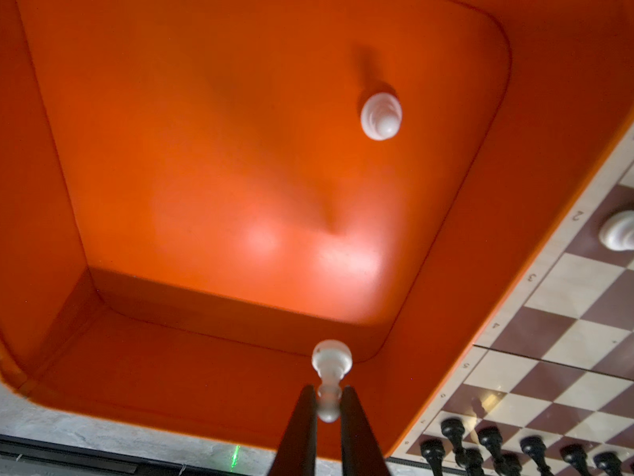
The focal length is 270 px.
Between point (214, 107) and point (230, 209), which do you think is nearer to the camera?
point (214, 107)

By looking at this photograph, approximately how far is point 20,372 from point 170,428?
0.235 ft

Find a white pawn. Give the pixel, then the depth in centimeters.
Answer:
[331,362], 10.3 centimeters

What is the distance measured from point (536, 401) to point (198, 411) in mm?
206

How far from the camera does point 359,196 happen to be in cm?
12.5

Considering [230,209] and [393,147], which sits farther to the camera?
[230,209]

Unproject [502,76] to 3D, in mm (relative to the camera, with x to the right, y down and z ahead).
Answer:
(69, -56, 98)

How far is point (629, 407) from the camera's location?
0.160m

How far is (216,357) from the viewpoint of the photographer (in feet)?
0.552

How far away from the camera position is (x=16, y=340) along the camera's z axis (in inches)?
4.87

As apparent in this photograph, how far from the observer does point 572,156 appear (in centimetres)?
6.4

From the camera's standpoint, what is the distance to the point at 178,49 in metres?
0.105

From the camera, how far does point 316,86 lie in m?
0.106

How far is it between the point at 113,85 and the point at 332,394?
5.55 inches

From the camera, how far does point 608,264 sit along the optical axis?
0.380 ft

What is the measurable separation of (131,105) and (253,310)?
0.367ft

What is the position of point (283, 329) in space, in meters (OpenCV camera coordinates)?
(-0.021, 0.055, 0.170)
